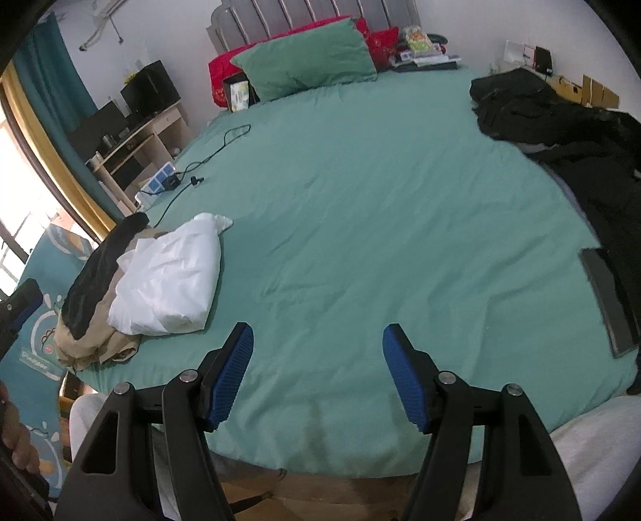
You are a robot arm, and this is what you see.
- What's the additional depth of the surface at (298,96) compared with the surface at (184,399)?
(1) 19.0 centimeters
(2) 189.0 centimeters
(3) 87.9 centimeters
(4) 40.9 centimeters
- (3)
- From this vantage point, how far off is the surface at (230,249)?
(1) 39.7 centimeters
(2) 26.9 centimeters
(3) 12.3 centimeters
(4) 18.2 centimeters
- (1)
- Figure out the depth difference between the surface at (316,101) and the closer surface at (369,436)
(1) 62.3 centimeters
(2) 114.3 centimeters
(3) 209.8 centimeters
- (1)
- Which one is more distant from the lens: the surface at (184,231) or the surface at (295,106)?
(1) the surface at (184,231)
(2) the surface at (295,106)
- (2)
